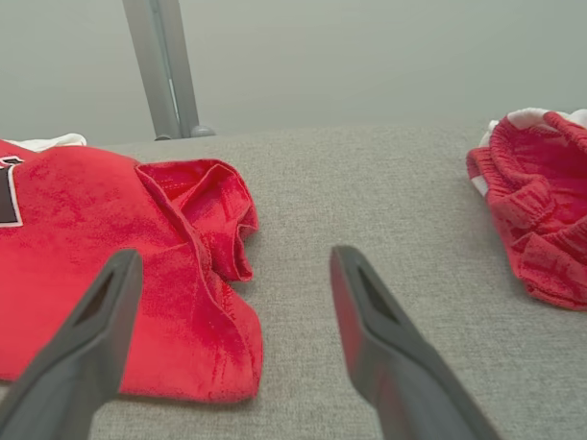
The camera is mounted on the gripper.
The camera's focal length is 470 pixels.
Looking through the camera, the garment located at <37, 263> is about 25 centimeters away.
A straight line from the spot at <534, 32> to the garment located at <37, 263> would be 69 centimeters long.
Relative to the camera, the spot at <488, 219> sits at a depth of 29 centimeters.
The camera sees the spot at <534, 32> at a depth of 69 centimeters.
